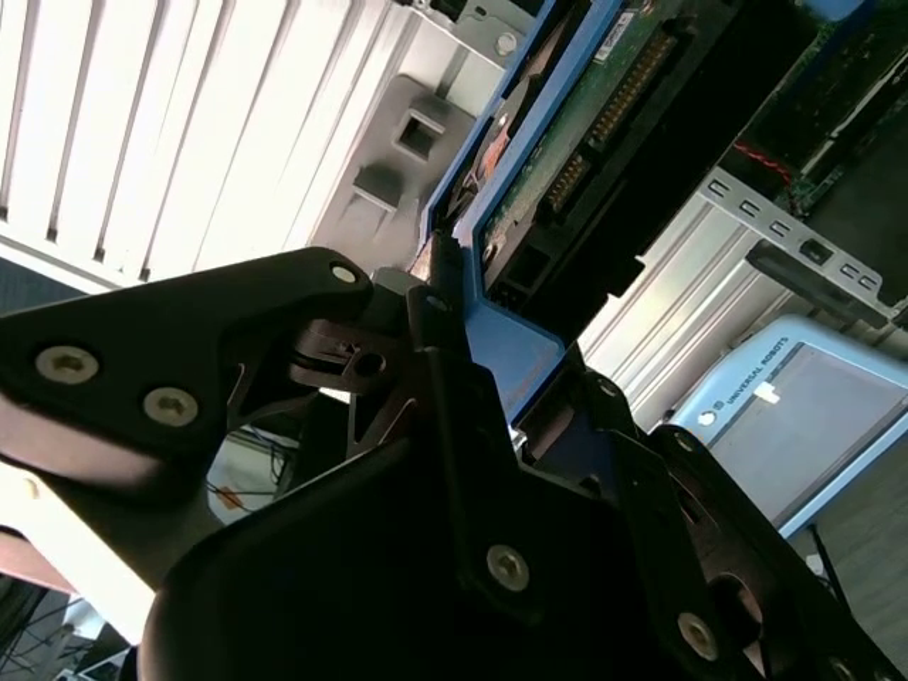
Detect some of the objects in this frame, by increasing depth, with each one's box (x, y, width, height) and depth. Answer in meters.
- green circuit board: [485, 0, 197, 247], 0.114 m
- perforated metal bracket: [698, 167, 203, 154], 0.309 m
- green circuit board: [742, 0, 166, 217], 0.368 m
- gray plastic part: [312, 77, 162, 195], 0.410 m

